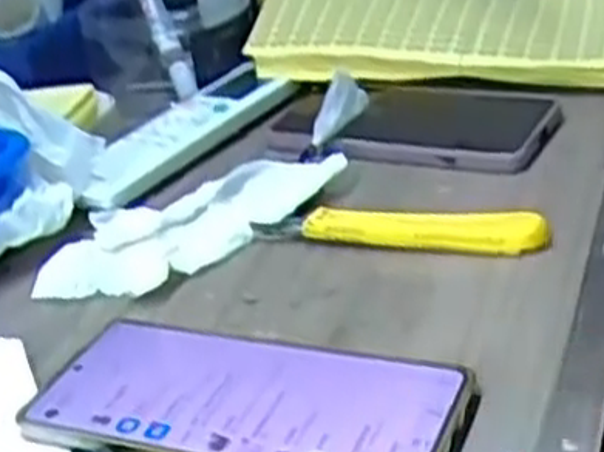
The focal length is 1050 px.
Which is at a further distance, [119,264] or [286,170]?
[286,170]

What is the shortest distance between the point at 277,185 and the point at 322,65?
0.400 feet

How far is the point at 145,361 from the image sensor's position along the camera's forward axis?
421mm

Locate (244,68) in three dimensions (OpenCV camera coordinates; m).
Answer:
(-0.038, -0.103, 0.691)

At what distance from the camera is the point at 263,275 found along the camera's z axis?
494mm

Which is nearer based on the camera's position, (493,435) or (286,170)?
(493,435)

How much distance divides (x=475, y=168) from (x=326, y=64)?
0.473 feet

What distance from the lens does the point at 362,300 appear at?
0.465 metres

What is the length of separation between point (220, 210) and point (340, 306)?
11.2cm

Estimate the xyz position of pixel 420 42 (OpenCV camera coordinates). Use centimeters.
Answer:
(7.3, -11.2, 64.8)

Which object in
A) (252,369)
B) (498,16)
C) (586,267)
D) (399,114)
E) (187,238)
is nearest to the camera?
(252,369)

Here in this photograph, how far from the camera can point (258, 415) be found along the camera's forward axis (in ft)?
1.263

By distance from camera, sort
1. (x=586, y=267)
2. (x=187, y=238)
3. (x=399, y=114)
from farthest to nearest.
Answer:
1. (x=399, y=114)
2. (x=187, y=238)
3. (x=586, y=267)

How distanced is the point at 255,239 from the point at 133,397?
0.139 m

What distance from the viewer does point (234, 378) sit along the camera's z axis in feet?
1.333

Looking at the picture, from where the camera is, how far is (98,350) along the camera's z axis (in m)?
0.433

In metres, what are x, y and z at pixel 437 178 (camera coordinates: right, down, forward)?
(0.073, -0.026, 0.567)

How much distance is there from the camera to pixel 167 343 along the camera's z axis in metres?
0.433

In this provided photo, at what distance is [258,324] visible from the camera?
464 millimetres

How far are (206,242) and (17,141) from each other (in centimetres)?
11.7

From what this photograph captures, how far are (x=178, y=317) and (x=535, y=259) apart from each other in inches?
6.40

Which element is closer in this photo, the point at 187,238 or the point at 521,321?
the point at 521,321

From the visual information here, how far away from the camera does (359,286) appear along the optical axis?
0.476m
